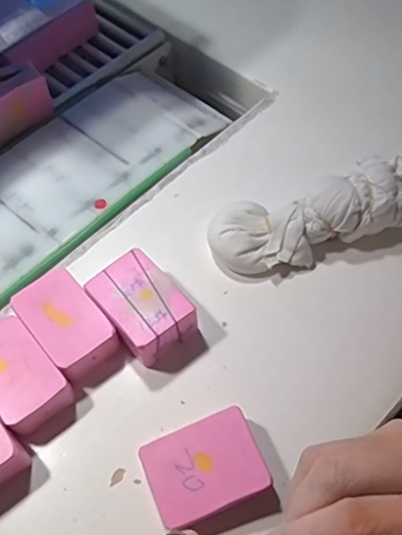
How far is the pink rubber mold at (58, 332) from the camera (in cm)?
38.7
